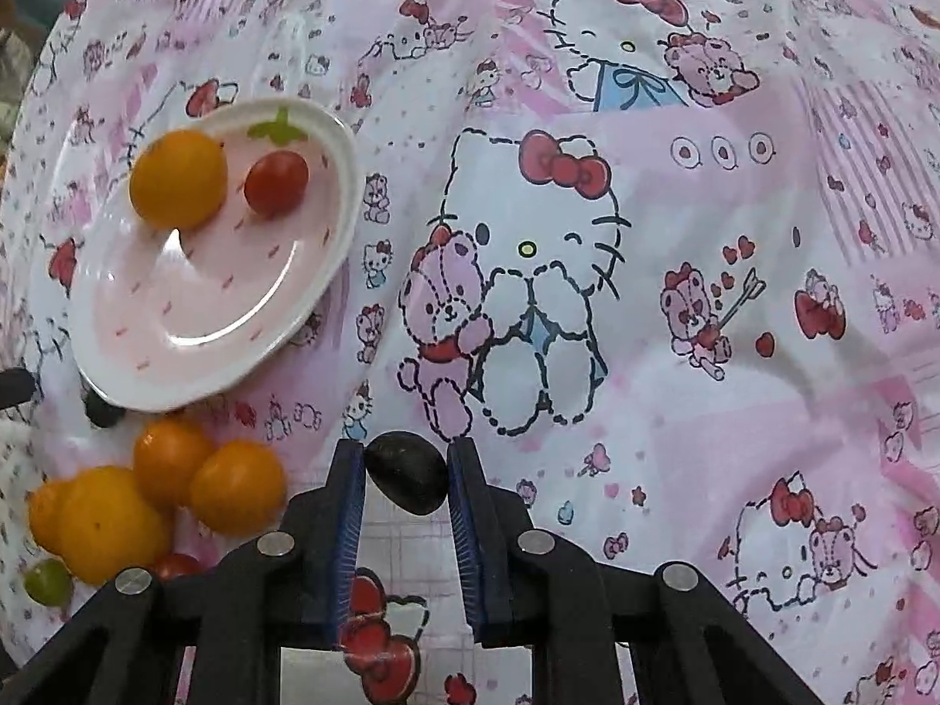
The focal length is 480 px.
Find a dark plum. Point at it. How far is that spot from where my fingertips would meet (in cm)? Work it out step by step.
Where the fingertips would meet: at (409, 465), depth ≈ 12.9 cm
Dark plum: at (406, 468), depth ≈ 11.9 cm
Forward = object depth - fingertip depth = 11.9 - 12.9 = -1.0 cm
Right of the fingertips ≈ -0.1 cm
Down from the fingertips ≈ -0.2 cm
Distance = √(forward² + right² + down²) = √((-1.0)² + (-0.1)² + (-0.2)²) = 1.0 cm
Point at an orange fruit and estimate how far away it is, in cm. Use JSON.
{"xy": [176, 176], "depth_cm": 23.4}
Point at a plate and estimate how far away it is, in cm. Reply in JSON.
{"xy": [299, 312], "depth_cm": 19.4}
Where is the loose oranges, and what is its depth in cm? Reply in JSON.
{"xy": [168, 493], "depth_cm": 18.6}
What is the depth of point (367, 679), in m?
0.141
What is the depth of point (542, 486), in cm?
16.7
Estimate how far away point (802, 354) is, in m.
0.147
